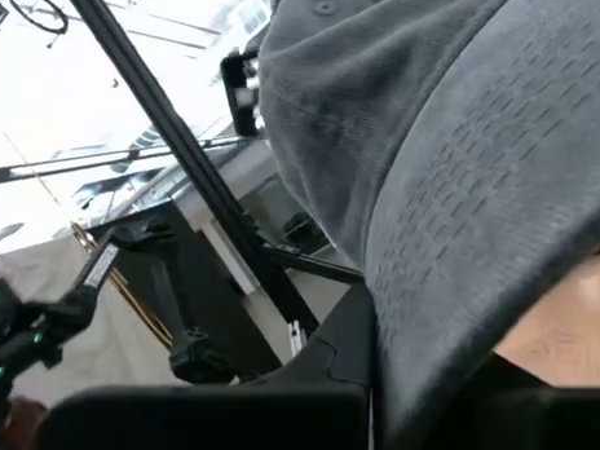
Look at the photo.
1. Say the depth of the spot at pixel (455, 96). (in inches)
approx. 3.5in
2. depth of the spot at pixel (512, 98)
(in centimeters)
approx. 7.4cm
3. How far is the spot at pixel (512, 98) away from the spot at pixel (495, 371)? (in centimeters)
approx. 4.8cm
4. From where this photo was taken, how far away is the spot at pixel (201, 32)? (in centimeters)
approx. 362.6cm
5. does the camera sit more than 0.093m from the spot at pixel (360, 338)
no
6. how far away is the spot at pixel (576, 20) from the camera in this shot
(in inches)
approx. 2.7in
